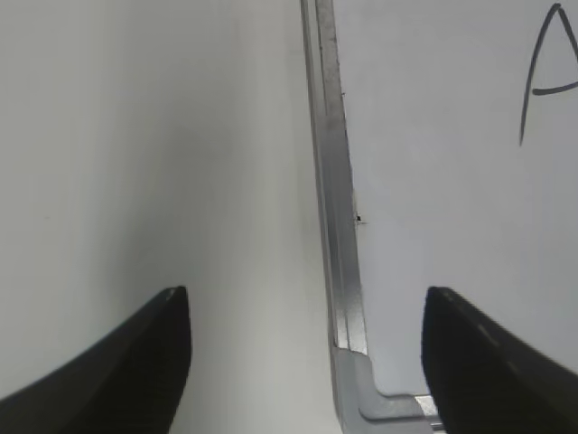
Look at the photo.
The surface at (209, 351) and the surface at (570, 345) sit about 20.1 cm from each other.
Measured from the camera, the surface at (175, 170) is 26.7 cm away.
From the lens, the surface at (570, 345) is about 24.9 cm away.
Of the surface at (147, 336) and the surface at (417, 23), nearest the camera position is the surface at (147, 336).
The range from the camera to the surface at (209, 351) is 25.1 cm.
The depth of the surface at (407, 100) is 27.0 cm.
Measured from the camera, the surface at (285, 93) is 27.5 cm away.
